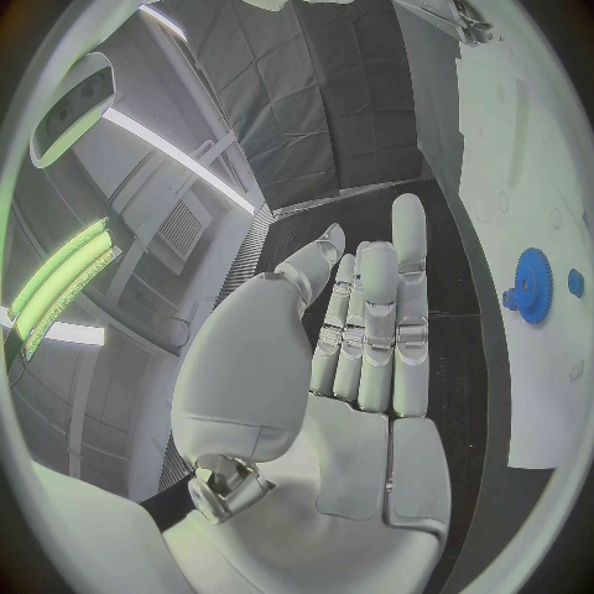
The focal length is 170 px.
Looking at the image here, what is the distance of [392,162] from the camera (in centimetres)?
103.1

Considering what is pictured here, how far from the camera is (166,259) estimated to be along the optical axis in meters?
1.404

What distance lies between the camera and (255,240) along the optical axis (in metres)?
1.539

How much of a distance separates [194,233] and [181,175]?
0.546 meters

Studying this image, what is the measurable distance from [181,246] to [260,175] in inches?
41.45

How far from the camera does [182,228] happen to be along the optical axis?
1.495m

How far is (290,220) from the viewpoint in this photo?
1.452m

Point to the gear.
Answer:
(533, 285)

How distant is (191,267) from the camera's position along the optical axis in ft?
5.345

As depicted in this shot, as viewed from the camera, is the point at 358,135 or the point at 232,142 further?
the point at 232,142

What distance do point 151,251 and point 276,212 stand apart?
1.332m

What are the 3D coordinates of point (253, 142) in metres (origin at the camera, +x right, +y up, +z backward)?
(-0.363, 0.972, -1.062)

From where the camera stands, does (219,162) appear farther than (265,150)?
Yes

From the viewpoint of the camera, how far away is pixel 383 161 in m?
1.046

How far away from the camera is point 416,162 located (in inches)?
38.04

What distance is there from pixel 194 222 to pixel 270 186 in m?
0.968

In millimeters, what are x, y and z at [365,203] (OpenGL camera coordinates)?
(508, 591, -1159)

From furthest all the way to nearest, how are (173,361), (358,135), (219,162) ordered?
(219,162), (173,361), (358,135)
